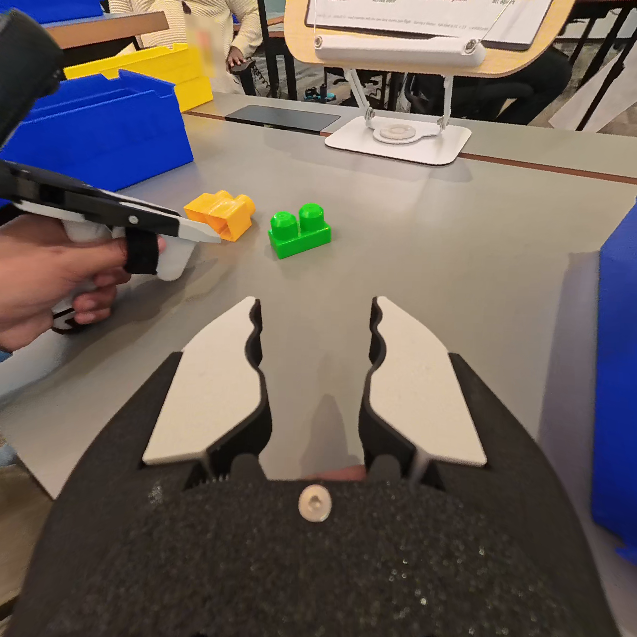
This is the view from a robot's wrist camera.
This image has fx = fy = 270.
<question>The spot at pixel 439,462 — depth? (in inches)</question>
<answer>The camera is 2.4 in from the spot at pixel 439,462.</answer>
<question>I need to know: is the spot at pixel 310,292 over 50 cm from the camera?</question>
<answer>Nope.</answer>
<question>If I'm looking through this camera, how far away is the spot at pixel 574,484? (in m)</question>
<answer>Roughly 0.154 m from the viewpoint.</answer>
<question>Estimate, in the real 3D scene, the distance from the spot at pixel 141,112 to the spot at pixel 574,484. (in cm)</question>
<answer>They're about 59.8 cm apart.</answer>
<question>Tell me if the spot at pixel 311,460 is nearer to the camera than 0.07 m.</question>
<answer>Nope.</answer>
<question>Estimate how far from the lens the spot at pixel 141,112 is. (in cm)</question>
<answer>37.7 cm, roughly.</answer>
